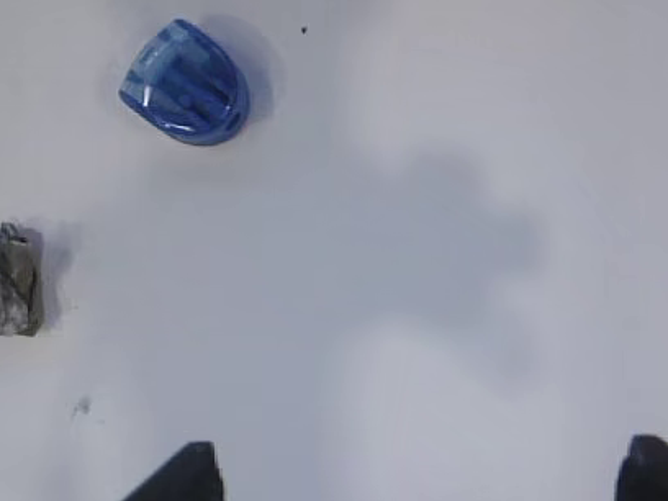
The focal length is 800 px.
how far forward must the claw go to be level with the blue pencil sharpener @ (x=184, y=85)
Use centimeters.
The blue pencil sharpener @ (x=184, y=85): 18.7 cm.
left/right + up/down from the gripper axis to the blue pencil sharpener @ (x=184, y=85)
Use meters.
Move 0.076 m left and 0.023 m up.
